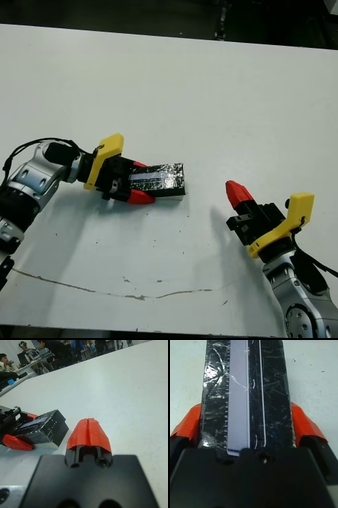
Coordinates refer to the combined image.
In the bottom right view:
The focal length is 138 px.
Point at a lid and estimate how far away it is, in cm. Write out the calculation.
Location: (245, 380)
Opposite edges: (203, 389), (288, 389)
Size in the image = 288 - 203 = 85 px
Actual size ≈ 6.3 cm
Depth = focal length × actual size / size in the image = 138 × 6.3 / 85 = 10.2 cm
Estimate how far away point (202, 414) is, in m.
0.096
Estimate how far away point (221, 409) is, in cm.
9.7
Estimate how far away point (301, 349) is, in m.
0.180
